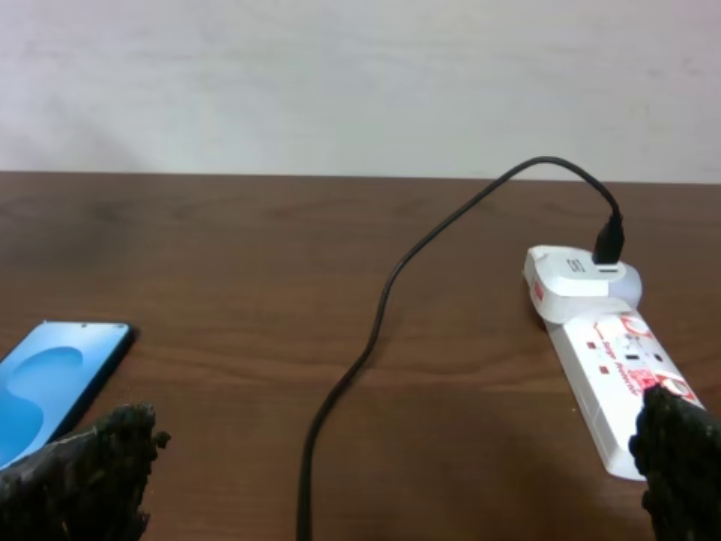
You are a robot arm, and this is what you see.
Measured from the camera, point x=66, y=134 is 60.3 centimeters away.
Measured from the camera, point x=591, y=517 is 24.0 centimeters away.
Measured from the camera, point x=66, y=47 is 54.7 centimeters away.
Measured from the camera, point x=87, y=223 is 51.7 centimeters away.
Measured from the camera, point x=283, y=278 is 42.5 centimeters away.
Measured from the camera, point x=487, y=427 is 28.8 centimeters away.
